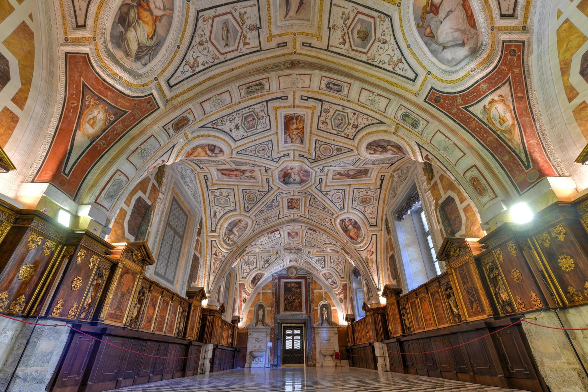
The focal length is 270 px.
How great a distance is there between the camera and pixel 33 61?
524cm

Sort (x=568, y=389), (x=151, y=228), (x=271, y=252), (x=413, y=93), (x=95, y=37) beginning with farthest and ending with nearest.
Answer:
(x=271, y=252)
(x=151, y=228)
(x=413, y=93)
(x=95, y=37)
(x=568, y=389)

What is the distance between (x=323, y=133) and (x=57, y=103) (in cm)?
790

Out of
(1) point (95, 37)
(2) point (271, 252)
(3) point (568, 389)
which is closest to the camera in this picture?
(3) point (568, 389)

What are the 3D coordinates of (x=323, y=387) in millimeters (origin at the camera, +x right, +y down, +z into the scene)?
(671, 4375, 6266)

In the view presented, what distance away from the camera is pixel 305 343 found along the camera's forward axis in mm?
22156

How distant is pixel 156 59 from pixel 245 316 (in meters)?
21.2

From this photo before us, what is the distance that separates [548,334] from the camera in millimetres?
4805

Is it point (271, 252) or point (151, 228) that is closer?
point (151, 228)

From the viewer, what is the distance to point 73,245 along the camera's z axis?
551cm

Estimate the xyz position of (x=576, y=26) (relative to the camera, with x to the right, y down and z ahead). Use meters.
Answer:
(4.95, -2.97, 4.82)

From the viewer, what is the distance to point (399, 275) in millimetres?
12516

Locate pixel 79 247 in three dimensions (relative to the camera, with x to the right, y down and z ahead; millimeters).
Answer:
(-4309, 1040, 5516)

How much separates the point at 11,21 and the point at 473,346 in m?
11.4

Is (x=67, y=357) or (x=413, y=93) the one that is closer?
(x=67, y=357)

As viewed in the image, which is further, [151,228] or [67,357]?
[151,228]

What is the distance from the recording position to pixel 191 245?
12.8 meters

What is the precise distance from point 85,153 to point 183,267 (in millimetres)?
7092

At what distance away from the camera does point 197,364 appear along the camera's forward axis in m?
12.2

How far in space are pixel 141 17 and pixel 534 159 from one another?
8.96m

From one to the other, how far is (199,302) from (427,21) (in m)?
13.3

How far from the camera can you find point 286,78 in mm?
8906

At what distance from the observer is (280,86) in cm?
911
